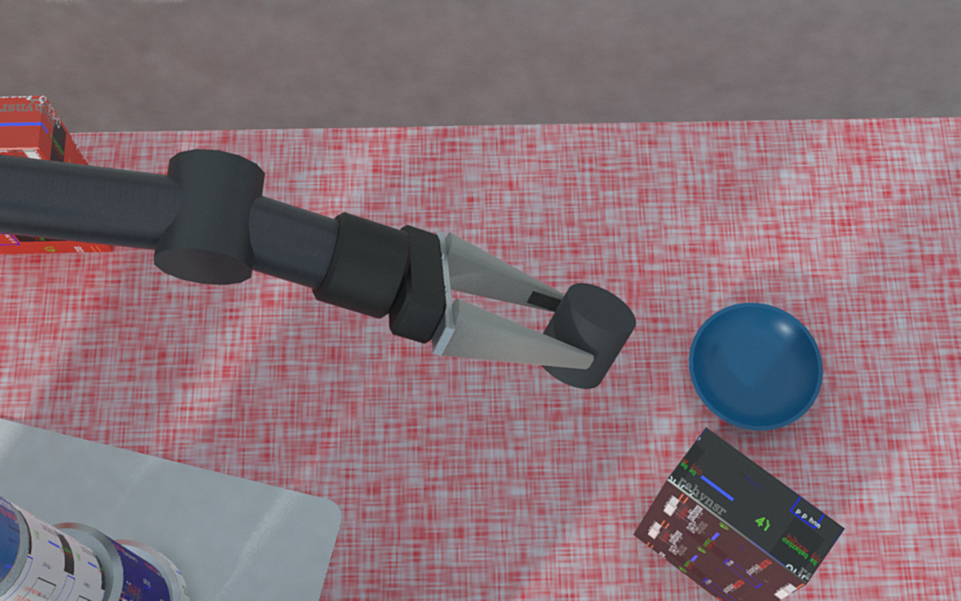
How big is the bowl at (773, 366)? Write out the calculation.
Actual size ≈ 9.1 cm
Endpoints: (689, 366), (822, 366)
Apparent size = 822 - 689 = 133 px
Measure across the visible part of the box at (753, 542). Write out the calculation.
Actual size ≈ 9.1 cm
Endpoints: (667, 480), (807, 582)
Apparent size = √((807 - 667)² + (582 - 480)²) = 173 px
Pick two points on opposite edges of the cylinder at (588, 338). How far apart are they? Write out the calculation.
Actual size ≈ 4.6 cm
Endpoints: (552, 317), (617, 355)
Apparent size = √((617 - 552)² + (355 - 317)²) = 75 px
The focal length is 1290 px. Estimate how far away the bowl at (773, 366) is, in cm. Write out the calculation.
Distance = focal length × actual size / apparent size = 1290 × 9.1 / 133 = 88.3 cm
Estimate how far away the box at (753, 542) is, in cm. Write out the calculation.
Distance = focal length × actual size / apparent size = 1290 × 9.1 / 173 = 67.9 cm
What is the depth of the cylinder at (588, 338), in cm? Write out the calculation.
Distance = focal length × actual size / apparent size = 1290 × 4.6 / 75 = 79.1 cm
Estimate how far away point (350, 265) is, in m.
0.74
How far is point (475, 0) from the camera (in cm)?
112.8
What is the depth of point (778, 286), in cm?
93.0
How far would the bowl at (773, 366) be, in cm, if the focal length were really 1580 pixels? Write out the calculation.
Distance = focal length × actual size / apparent size = 1580 × 9.1 / 133 = 108.1 cm
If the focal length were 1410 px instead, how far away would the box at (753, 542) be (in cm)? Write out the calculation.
Distance = focal length × actual size / apparent size = 1410 × 9.1 / 173 = 74.2 cm
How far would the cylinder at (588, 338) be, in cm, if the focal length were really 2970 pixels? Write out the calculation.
Distance = focal length × actual size / apparent size = 2970 × 4.6 / 75 = 182.2 cm
